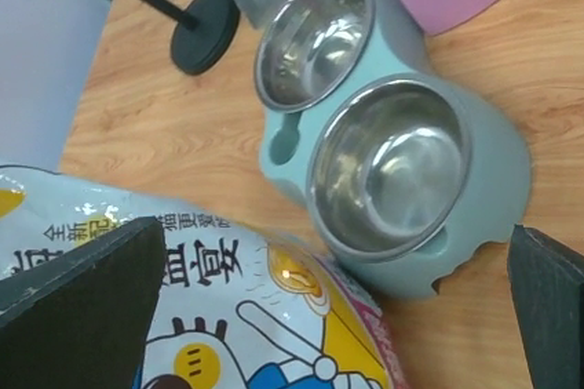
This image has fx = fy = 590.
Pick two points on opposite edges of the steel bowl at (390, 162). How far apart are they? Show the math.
Physical size ≈ 13.2 cm
Opposite edges: (346, 254), (433, 78)
Size in pixels = √((433 - 346)² + (254 - 78)²) = 196 px
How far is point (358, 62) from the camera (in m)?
0.453
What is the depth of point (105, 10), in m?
0.973
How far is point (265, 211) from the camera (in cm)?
53.8
